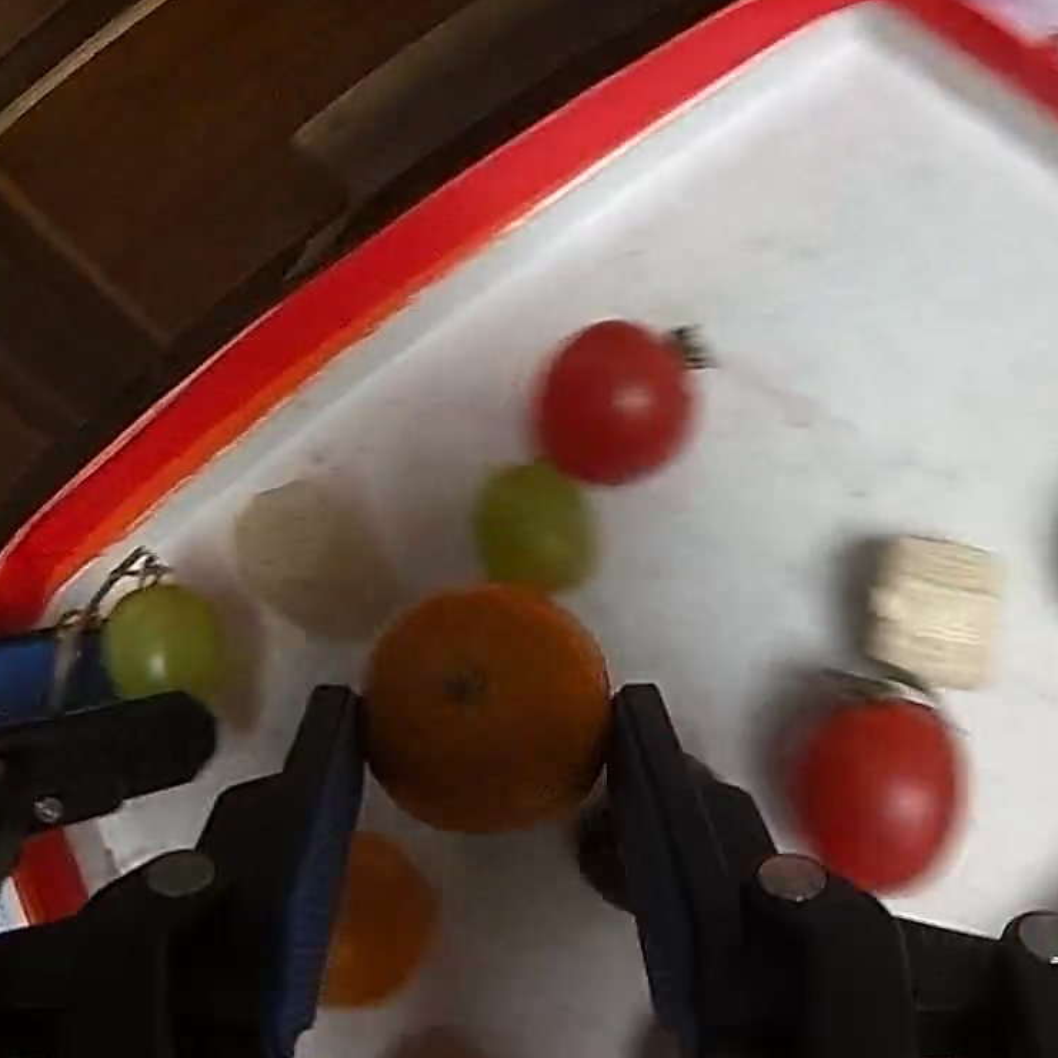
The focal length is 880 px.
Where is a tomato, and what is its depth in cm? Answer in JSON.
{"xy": [618, 386], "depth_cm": 15.9}
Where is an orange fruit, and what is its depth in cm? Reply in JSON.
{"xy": [484, 688], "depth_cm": 11.6}
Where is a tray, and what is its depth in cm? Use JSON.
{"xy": [968, 309], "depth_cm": 17.1}
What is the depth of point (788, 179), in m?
0.196
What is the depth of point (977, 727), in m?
0.140
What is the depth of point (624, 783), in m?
0.106
